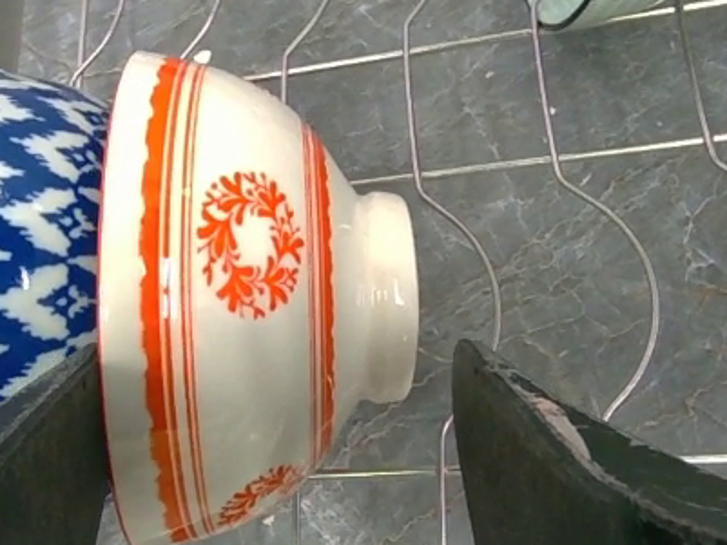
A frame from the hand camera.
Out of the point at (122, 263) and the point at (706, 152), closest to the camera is the point at (122, 263).
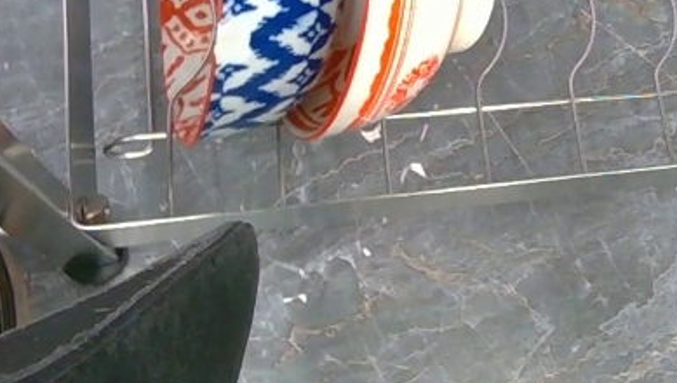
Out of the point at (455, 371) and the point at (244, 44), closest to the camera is the point at (244, 44).
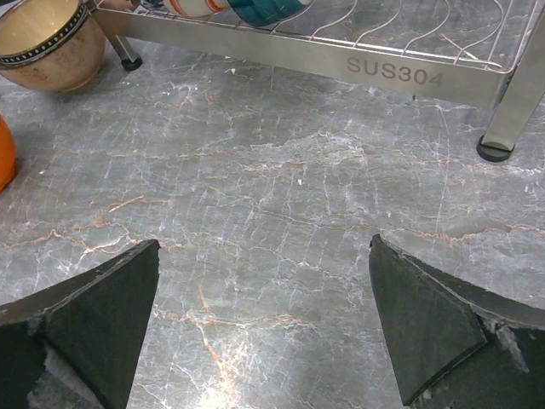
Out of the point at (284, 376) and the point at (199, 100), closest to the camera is the point at (284, 376).
